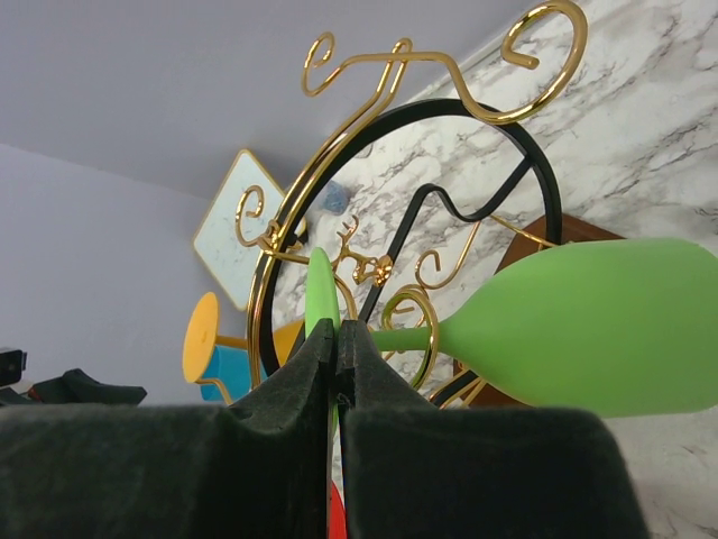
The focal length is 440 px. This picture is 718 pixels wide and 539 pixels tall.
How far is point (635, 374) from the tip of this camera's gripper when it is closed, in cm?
10.7

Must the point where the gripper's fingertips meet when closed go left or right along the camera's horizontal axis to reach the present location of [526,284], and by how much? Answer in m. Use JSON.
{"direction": "right", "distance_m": 0.073}

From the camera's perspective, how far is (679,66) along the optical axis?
0.372 meters

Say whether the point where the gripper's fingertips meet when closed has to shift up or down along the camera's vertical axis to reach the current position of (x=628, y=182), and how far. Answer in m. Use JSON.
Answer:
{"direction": "up", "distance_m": 0.097}

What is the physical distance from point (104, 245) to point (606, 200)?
0.924m

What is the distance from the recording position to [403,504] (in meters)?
0.030

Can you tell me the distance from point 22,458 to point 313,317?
124 millimetres

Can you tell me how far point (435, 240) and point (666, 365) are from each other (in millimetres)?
421

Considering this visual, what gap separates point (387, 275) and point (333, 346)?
18.9cm

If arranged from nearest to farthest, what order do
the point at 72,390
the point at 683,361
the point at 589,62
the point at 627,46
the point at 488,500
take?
the point at 488,500
the point at 683,361
the point at 627,46
the point at 589,62
the point at 72,390

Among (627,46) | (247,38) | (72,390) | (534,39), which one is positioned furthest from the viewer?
(247,38)

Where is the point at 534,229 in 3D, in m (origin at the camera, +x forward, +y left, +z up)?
(0.439, -0.173, 0.042)

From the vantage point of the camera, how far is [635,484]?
33.2cm

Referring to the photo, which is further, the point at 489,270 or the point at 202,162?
the point at 202,162

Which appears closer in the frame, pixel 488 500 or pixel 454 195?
pixel 488 500

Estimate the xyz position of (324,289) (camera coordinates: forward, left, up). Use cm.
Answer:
(15.0, 1.2, -0.6)

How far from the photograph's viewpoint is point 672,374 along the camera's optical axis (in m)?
0.155

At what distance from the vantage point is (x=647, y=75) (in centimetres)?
39.2

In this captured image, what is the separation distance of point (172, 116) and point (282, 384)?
81.3cm

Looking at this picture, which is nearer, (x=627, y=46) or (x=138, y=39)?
(x=627, y=46)

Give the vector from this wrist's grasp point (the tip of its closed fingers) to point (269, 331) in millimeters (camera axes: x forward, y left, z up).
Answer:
(124, 50, -19)

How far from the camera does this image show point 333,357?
4.35 inches

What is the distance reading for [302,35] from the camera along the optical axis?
0.590 m

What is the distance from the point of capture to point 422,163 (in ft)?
2.058

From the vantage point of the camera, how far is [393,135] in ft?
2.300

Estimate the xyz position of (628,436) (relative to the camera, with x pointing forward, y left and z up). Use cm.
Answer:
(34.4, -21.1, -12.9)

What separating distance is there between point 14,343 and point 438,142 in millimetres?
825
